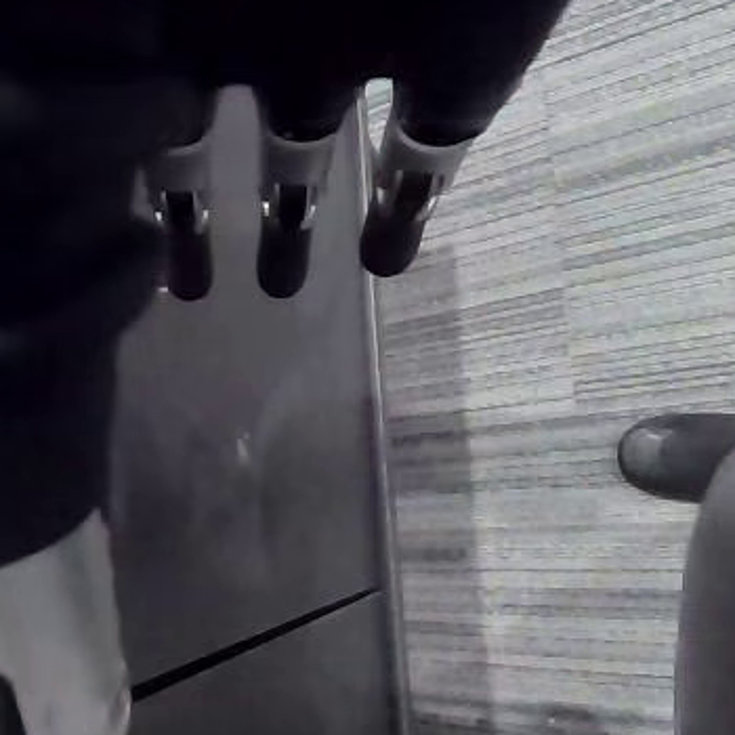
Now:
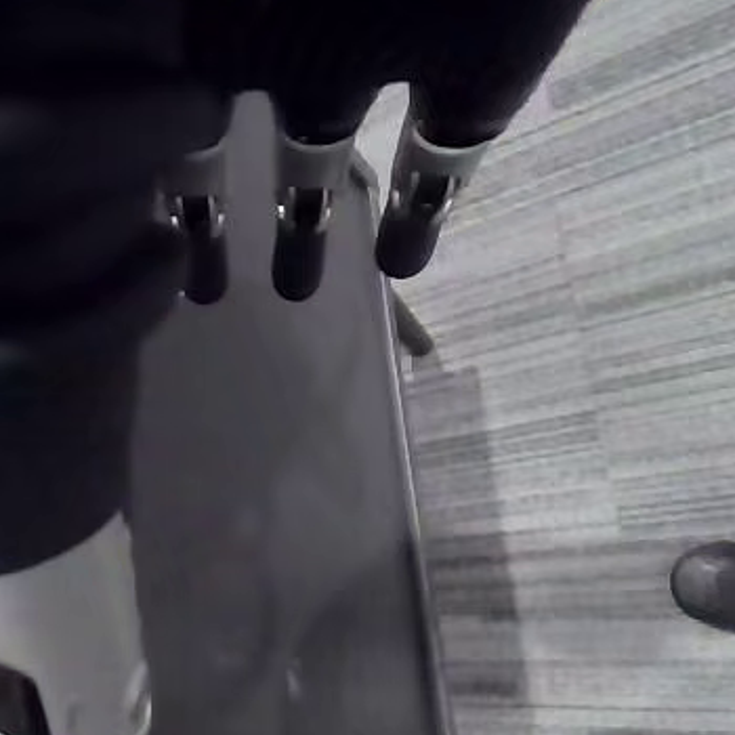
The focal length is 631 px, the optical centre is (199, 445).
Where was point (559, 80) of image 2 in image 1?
out of view
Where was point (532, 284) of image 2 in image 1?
[512, 160]
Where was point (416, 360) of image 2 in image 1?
hidden
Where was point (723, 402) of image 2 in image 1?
[685, 277]
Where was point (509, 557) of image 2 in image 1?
[469, 433]
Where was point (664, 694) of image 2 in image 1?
[601, 556]
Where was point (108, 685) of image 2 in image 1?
on the gripper
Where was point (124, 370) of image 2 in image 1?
on the gripper
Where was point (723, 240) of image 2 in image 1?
[703, 114]
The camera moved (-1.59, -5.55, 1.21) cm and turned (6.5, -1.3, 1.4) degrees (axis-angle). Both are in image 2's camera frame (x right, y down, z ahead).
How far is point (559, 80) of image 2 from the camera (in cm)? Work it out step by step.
Match in image 1: out of view, so can't triangulate
Depth by eye ≈ 65.9 cm
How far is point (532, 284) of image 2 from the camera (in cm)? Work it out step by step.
Match in image 1: (512, 160)
Lens distortion: small
With the camera's turn undone = (512, 160) rotated by (-6.5, 1.3, -1.4) degrees = (510, 232)
Parallax in y = 232 - 284 = -52 px
Pixels from centre = 232 - 445 = -213 px
Depth = (focal length · move down - pixels from centre · move ahead) / parallax = (631 · (-5.55) - (-213) · 1.21) / (-52) = (-3502.05 - (-257.73)) / (-52) = -3244.32 / (-52) = 62.4 cm
